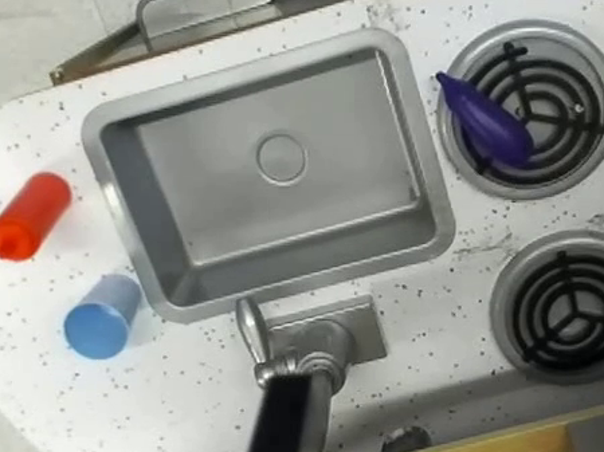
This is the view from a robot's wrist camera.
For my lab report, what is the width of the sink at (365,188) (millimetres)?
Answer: about 176 millimetres
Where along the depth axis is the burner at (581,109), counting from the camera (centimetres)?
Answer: about 73.3 centimetres
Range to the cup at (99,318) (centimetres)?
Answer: about 70.6 centimetres
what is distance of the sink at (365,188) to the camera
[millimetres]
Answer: about 804 millimetres
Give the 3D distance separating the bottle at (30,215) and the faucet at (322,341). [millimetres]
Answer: about 226 millimetres
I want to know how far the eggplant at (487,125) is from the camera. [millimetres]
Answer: about 714 millimetres
